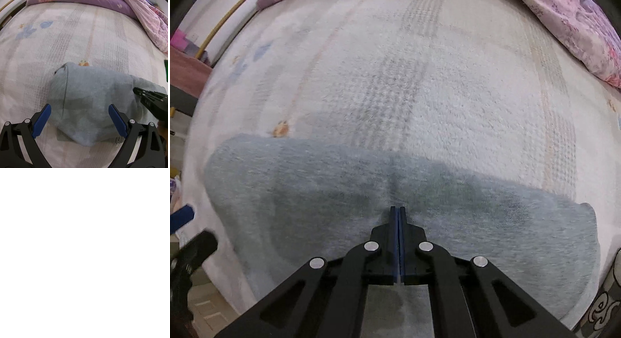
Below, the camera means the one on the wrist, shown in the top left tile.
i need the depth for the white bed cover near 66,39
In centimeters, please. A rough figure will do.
25 cm
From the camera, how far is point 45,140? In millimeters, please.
186 mm
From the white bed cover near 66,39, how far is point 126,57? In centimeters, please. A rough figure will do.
24 cm
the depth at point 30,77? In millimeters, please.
212 mm
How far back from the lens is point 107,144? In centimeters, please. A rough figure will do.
20 cm
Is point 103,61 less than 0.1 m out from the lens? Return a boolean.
false
